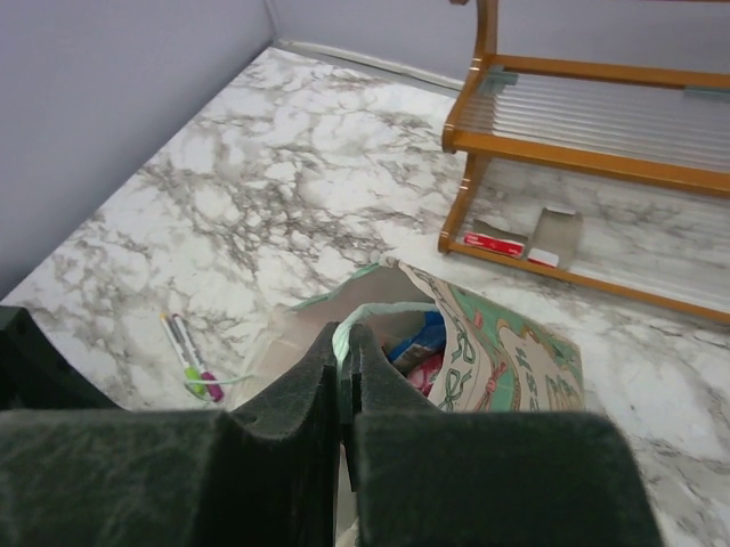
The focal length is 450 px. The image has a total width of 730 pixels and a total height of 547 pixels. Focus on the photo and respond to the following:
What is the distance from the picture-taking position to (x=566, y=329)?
19.38 inches

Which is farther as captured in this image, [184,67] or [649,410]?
[184,67]

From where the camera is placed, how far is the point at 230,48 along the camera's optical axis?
2.874 ft

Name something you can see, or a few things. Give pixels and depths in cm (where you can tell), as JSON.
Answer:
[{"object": "orange wooden two-tier rack", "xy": [570, 148], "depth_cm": 41.7}, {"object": "glossy snack packets", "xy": [422, 339]}]

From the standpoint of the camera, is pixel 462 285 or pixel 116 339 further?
pixel 116 339

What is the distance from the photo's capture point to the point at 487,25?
44.7 cm

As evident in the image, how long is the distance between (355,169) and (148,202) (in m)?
0.358

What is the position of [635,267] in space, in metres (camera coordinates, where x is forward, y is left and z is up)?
(0.510, -0.308, 0.010)

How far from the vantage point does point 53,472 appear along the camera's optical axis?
0.102ft

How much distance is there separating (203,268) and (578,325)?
0.501 m

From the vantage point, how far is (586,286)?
512mm

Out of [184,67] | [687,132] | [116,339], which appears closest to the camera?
[687,132]

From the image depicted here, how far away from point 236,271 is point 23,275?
0.422 metres

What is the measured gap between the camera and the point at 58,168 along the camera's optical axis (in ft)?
2.390

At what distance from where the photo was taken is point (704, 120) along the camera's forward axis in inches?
16.31

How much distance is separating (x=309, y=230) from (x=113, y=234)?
0.346m

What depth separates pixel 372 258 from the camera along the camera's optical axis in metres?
0.597

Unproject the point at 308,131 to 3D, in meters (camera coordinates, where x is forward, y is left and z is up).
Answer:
(0.750, 0.098, 0.241)
